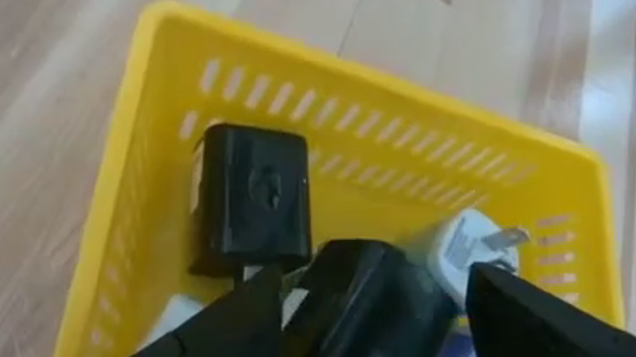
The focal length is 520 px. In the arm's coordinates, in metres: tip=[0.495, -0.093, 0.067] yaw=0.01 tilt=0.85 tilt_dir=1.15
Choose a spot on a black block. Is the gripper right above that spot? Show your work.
Black block: pixel (256, 196)
Going straight down, the gripper lands at: (333, 312)
Gap right in the image ≈ -0.018 m
Gap up in the image ≈ 0.034 m
Image right, in the arm's axes = (cos(yaw), sin(yaw)) = (cos(0.01), sin(0.01)) = (1.000, 0.010)
Image up, in the arm's axes = (-sin(yaw), cos(yaw)) = (-0.010, 1.000)
Move = gap right * image right + gap up * image up = -0.018 * (1.000, 0.010) + 0.034 * (-0.010, 1.000) = (-0.018, 0.034) m
New position = tip + move = (0.495, -0.093) + (-0.018, 0.034) = (0.477, -0.059) m
Length of the move = sqrt((-0.018)^2 + 0.034^2) = 0.038 m
Lined up (within 0.02 m)? 0.038 >= 0.02, so no
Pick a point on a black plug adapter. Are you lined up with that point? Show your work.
Black plug adapter: pixel (367, 340)
Going straight down, the gripper lands at: (333, 312)
Gap right in the image ≈ 0.008 m
Gap up in the image ≈ -0.007 m
Image right, in the arm's axes = (cos(yaw), sin(yaw)) = (cos(0.01), sin(0.01)) = (1.000, 0.010)
Image up, in the arm's axes = (-sin(yaw), cos(yaw)) = (-0.010, 1.000)
Move = gap right * image right + gap up * image up = 0.008 * (1.000, 0.010) + (-0.007) * (-0.010, 1.000) = (0.008, -0.007) m
New position = tip + move = (0.495, -0.093) + (0.008, -0.007) = (0.503, -0.100) m
Length of the move = sqrt(0.008^2 + (-0.007)^2) = 0.011 m
Lined up (within 0.02 m)? 0.011 < 0.02, so yes
